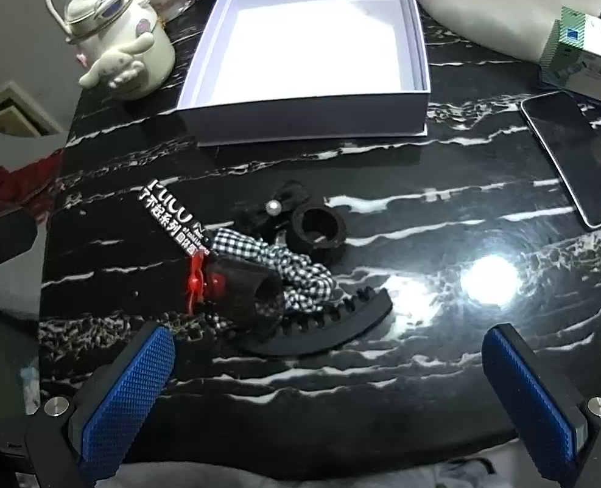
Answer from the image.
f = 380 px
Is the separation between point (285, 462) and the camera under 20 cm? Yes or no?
no
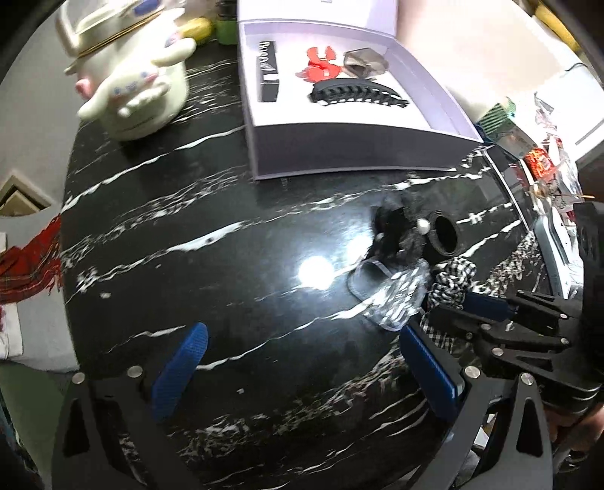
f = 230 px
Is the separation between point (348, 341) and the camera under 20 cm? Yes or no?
yes
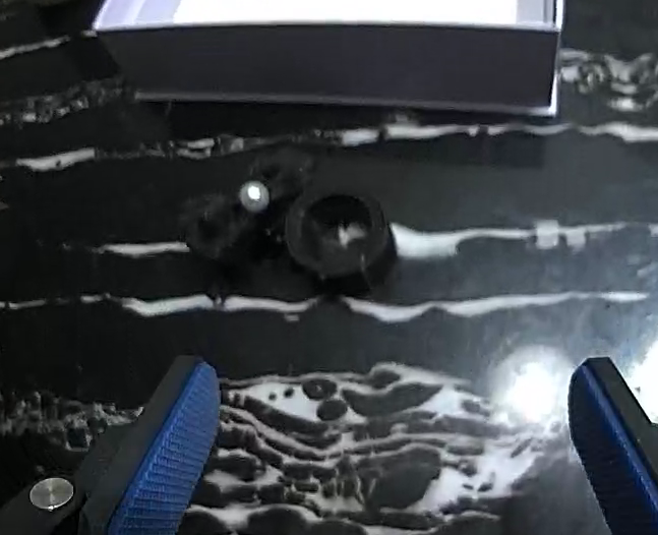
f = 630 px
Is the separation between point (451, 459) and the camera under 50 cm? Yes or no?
yes
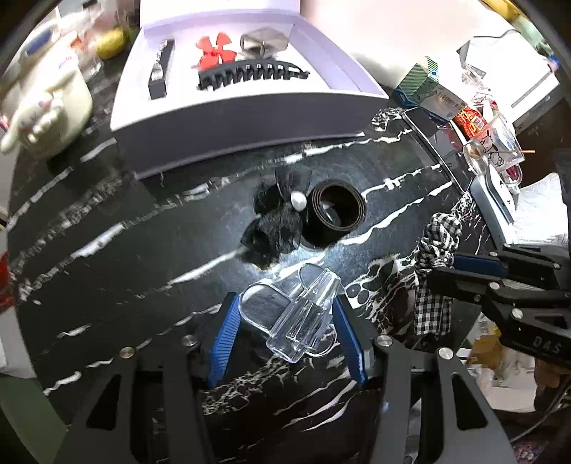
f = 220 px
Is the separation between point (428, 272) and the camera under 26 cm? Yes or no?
yes
